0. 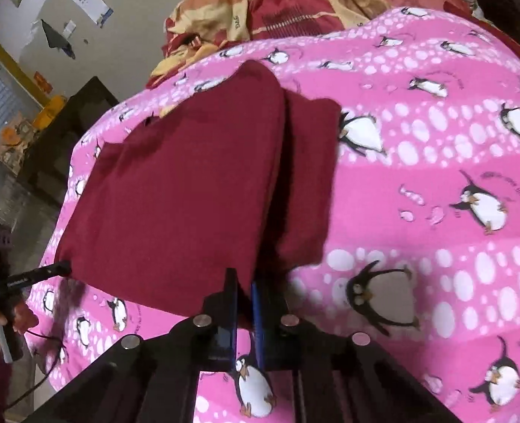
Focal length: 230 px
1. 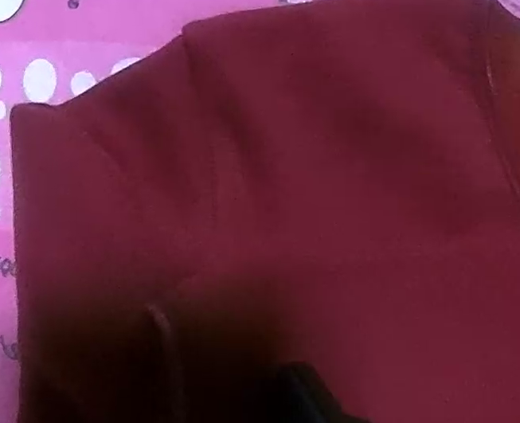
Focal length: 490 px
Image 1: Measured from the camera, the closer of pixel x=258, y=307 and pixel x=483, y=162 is pixel x=258, y=307.
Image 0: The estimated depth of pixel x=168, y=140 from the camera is 24.9 centimeters.
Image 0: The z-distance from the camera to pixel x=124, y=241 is 20.6 centimeters.
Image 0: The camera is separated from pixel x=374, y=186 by 17.2 centimeters.
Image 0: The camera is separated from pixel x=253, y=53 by 34.5 centimeters.
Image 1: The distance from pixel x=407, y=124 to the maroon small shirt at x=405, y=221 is 3.3 centimeters.
